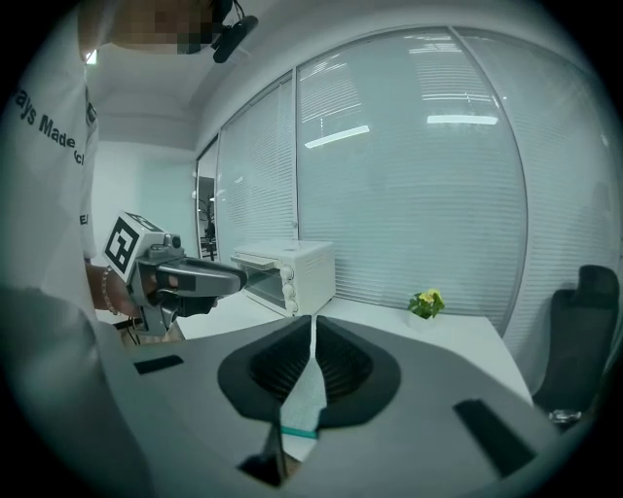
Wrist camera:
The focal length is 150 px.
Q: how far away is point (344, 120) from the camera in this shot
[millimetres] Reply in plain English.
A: The depth of point (344, 120) is 581 millimetres.
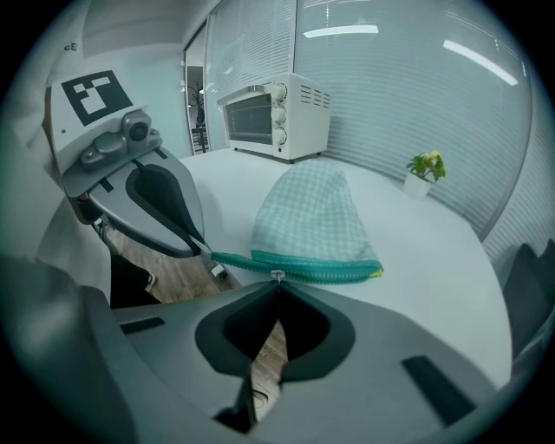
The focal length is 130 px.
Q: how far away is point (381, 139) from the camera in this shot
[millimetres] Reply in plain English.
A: The depth of point (381, 139) is 382 millimetres.
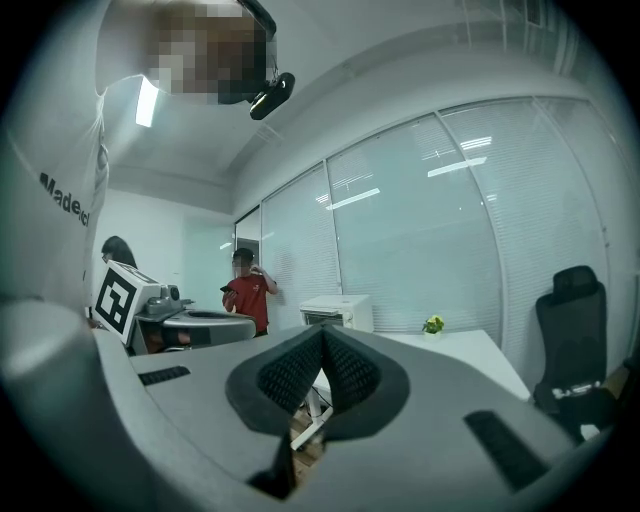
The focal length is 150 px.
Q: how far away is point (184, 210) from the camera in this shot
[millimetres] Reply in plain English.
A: The depth of point (184, 210) is 1761 millimetres.
